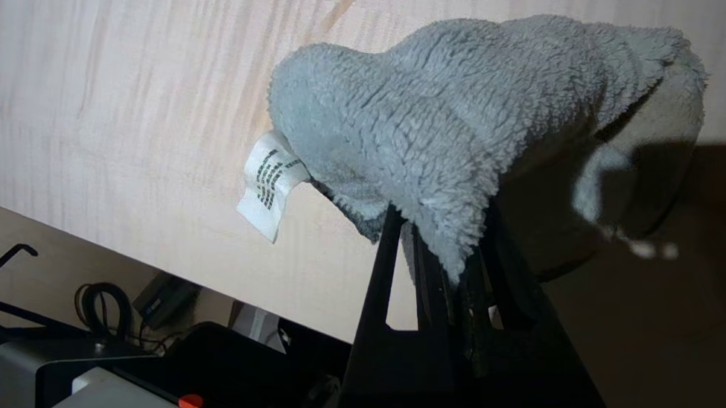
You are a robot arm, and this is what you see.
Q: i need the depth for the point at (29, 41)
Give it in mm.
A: Somewhere near 380 millimetres.
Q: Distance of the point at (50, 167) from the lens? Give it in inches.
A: About 15.2 inches.
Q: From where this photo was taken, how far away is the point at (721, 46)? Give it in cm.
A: About 21.5 centimetres from the camera.
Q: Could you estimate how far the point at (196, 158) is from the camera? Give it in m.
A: 0.334 metres from the camera.
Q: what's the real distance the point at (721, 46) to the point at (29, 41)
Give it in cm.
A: Looks like 45.6 centimetres.
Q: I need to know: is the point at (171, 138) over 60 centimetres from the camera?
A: no
